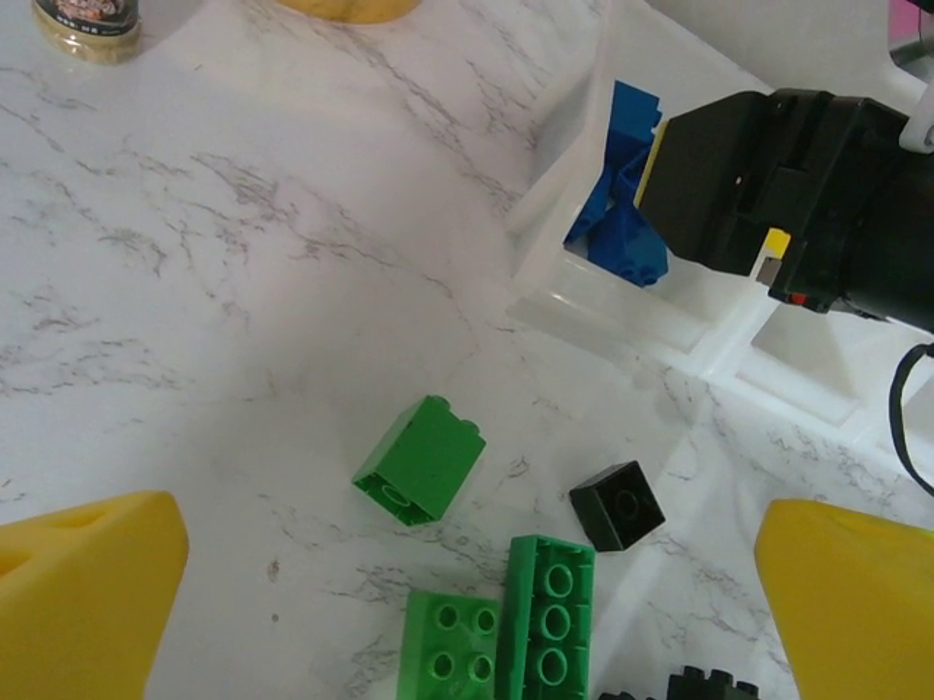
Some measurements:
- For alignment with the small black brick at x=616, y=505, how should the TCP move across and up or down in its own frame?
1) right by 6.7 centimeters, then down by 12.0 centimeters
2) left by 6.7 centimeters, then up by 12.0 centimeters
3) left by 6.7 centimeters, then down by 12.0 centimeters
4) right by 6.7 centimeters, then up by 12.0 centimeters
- 1)
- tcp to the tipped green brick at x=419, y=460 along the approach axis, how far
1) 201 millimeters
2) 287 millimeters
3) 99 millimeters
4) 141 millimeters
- 3)
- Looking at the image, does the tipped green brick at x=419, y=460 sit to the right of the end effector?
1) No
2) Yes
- 1)
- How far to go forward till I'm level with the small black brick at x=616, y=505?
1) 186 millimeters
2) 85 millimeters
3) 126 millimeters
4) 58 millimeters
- 3)
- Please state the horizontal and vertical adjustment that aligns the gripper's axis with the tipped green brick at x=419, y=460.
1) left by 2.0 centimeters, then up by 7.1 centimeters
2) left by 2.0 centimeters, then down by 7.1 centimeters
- 2)
